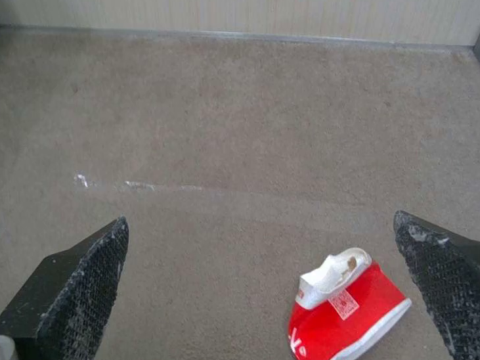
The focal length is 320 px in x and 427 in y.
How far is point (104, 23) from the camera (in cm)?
81.2
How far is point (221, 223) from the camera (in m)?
0.484
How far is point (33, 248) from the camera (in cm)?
46.4
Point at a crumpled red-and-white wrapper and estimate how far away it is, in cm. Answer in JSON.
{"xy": [343, 322], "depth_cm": 38.9}
